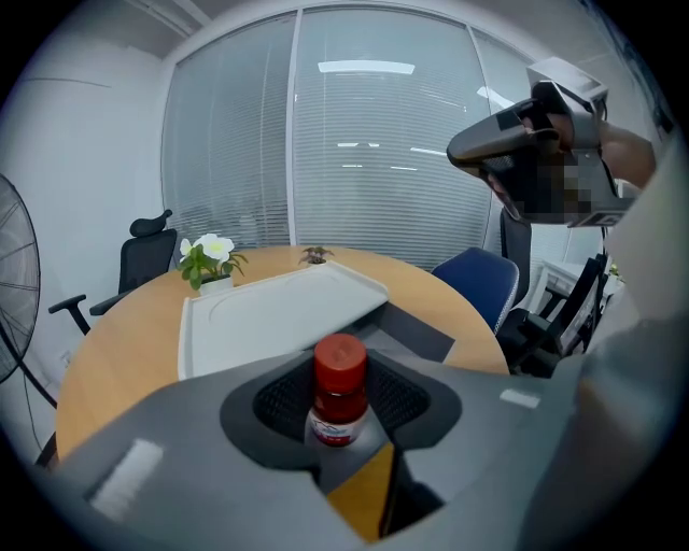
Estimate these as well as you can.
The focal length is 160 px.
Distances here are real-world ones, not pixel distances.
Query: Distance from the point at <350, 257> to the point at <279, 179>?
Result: 56.5 centimeters
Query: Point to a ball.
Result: Not in the image
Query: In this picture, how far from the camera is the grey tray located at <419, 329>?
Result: 19.5 centimeters
